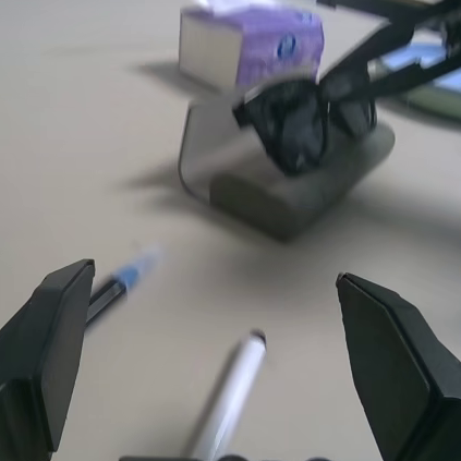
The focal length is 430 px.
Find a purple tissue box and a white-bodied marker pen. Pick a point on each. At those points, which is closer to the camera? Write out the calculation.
Purple tissue box: pixel (243, 47), depth: about 38.7 cm
White-bodied marker pen: pixel (219, 420), depth: about 16.1 cm
Comparison: 16.1 < 38.7
Closer: white-bodied marker pen
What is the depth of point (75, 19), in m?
0.628
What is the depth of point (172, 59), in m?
0.508
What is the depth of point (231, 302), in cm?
21.0
